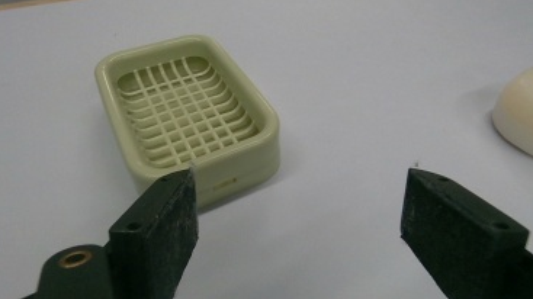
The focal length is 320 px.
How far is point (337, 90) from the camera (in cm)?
24.3
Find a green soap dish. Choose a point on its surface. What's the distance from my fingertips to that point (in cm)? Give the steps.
Where the fingertips would meet: pixel (294, 192), depth ≈ 11.4 cm
Green soap dish: pixel (186, 115), depth ≈ 19.7 cm
Forward = object depth - fingertip depth = 19.7 - 11.4 = 8.3 cm
Right of the fingertips ≈ -6.0 cm
Down from the fingertips ≈ -4.3 cm
Total distance = √(forward² + right² + down²) = √(8.3² + (-6.0)² + (-4.3)²) = 11.1 cm
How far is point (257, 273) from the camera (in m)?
0.15
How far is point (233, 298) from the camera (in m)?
0.15
